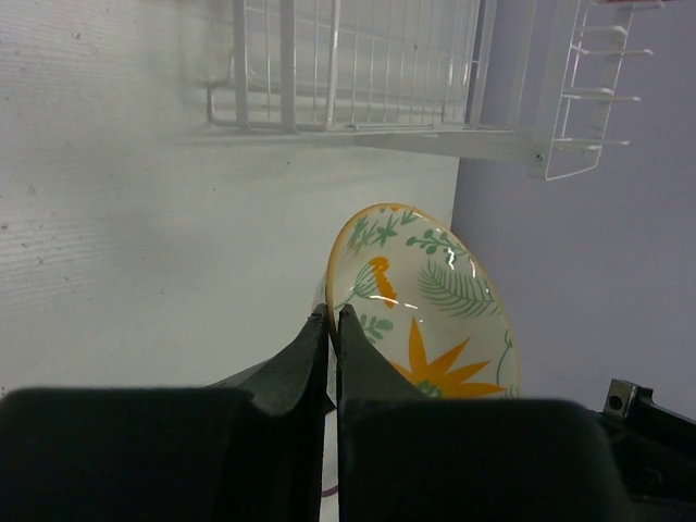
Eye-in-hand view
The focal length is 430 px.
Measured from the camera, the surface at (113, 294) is 13.2 in away.
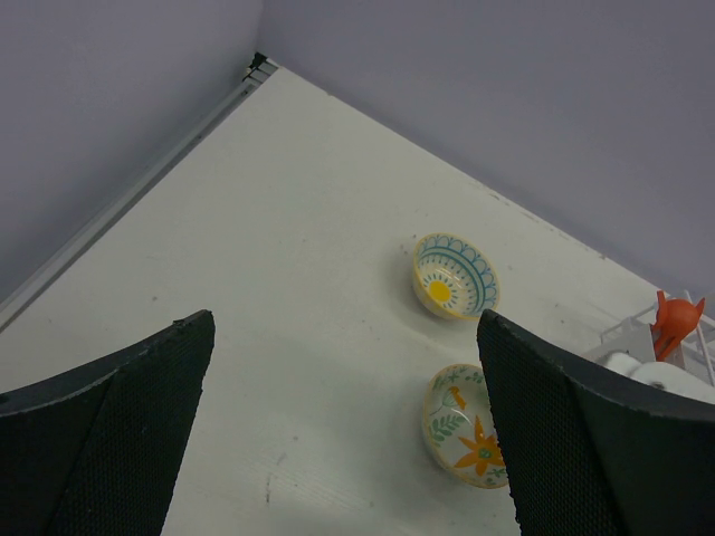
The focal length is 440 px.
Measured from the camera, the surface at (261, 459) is 15.1 in away.
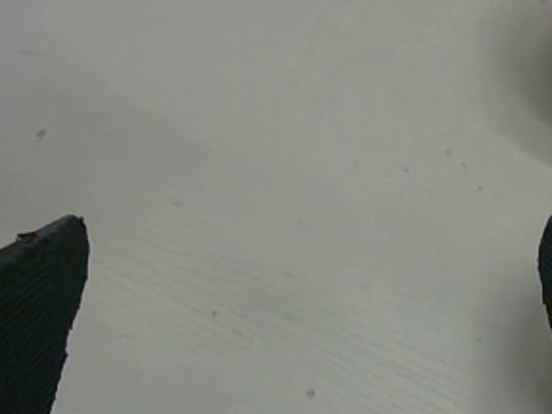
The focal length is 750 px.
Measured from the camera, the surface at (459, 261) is 15.9 in away.
